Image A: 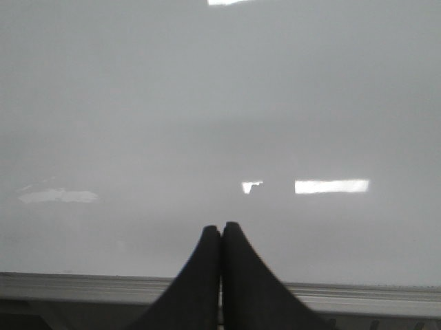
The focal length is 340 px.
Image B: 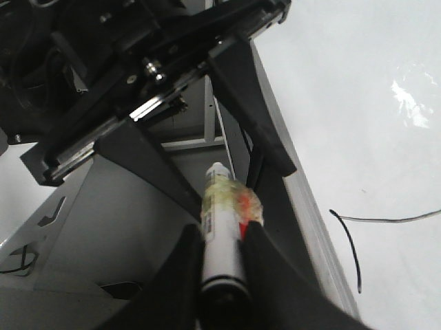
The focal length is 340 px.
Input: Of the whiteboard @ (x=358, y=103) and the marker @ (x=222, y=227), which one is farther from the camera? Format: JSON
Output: {"result": "whiteboard"}
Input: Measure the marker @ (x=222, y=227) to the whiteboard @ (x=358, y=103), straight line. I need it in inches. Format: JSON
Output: {"result_in": 7.8}
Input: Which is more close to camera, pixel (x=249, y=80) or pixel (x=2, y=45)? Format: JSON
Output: {"result": "pixel (x=249, y=80)"}
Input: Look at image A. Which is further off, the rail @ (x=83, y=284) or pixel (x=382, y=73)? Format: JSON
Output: {"result": "rail @ (x=83, y=284)"}
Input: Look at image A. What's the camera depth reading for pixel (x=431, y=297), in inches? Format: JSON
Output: {"result_in": 8.9}
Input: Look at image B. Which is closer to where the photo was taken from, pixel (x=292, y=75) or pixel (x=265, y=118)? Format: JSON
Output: {"result": "pixel (x=265, y=118)"}
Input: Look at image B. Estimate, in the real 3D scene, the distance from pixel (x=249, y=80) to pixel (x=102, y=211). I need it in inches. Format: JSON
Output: {"result_in": 50.3}
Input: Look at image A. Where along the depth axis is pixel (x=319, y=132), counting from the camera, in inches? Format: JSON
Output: {"result_in": 9.3}
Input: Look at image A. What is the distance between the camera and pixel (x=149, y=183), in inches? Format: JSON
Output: {"result_in": 10.2}
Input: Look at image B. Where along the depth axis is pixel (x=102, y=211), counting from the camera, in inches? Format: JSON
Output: {"result_in": 52.0}
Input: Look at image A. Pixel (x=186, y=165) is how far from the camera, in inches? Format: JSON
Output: {"result_in": 10.0}
